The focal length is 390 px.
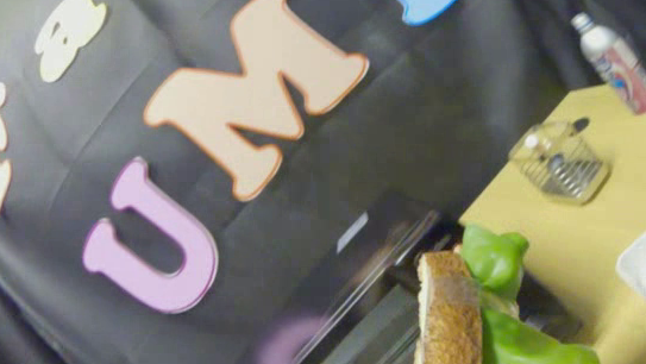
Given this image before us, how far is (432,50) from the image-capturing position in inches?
28.22

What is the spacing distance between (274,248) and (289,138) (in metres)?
0.23

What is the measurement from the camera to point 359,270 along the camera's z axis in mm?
297

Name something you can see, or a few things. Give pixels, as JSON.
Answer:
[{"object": "toaster oven", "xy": [333, 343]}]

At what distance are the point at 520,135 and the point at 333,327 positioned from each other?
65.3cm

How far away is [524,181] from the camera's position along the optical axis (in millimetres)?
610

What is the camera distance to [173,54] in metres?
0.72

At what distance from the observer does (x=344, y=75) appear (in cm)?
71.4

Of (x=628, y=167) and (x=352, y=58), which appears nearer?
(x=628, y=167)

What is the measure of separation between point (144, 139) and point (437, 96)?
0.59 metres

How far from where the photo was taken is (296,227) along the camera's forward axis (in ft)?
2.39

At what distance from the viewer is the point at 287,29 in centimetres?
70.7

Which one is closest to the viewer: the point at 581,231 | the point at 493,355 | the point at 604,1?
the point at 493,355

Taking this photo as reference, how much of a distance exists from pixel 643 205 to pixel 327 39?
0.62m

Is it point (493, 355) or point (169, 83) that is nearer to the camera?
point (493, 355)

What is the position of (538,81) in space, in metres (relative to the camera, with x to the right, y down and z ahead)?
(0.434, -0.262, 0.715)

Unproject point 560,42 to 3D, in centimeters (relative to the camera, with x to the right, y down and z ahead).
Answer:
(49.8, -38.9, 71.7)

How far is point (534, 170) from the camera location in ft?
1.50
